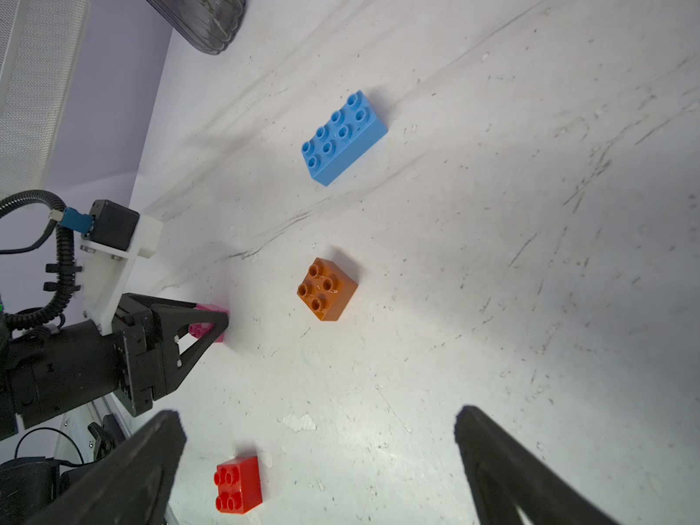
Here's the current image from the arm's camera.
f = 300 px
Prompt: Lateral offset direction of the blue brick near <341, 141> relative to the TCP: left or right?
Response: right

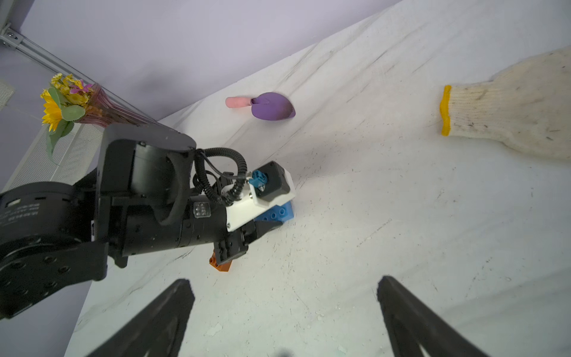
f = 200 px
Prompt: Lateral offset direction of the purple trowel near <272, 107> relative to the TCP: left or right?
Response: left

